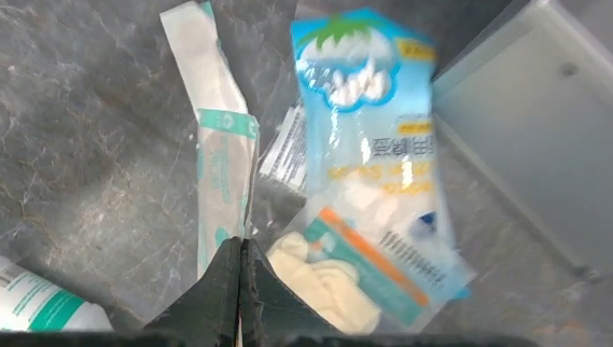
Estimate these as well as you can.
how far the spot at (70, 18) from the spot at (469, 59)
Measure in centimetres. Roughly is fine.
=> ~23 cm
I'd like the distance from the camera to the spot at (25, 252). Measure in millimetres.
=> The depth is 242 mm.
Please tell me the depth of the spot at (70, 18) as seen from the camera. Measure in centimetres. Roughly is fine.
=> I'd say 27 cm.
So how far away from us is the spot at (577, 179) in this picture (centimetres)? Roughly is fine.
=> 25 cm or so.
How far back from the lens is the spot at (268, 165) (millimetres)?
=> The spot at (268, 165) sits about 276 mm away.
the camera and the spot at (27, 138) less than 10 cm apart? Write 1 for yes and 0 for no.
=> 0
